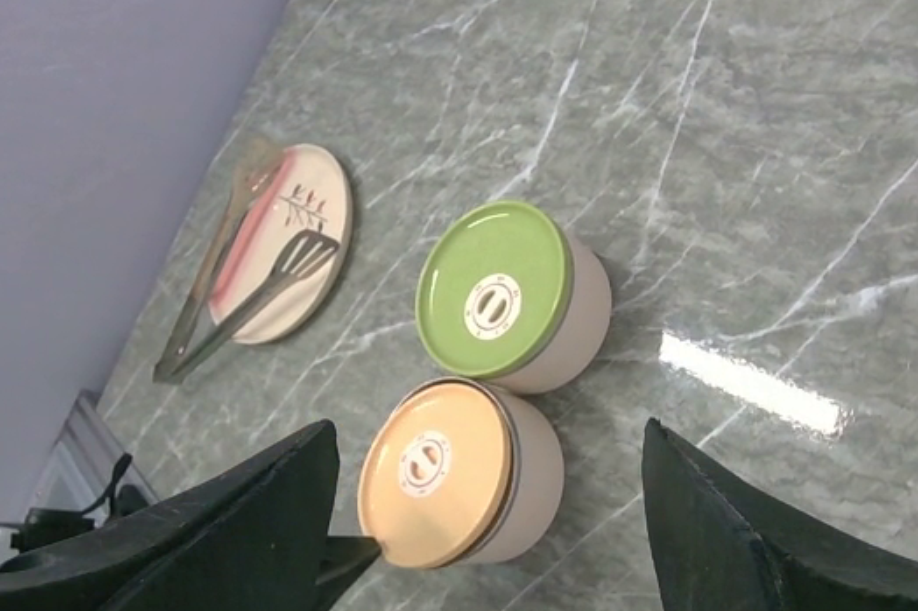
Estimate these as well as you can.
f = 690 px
How much jaw opening does the green lid require? Roughly is fine. Answer: 11 cm
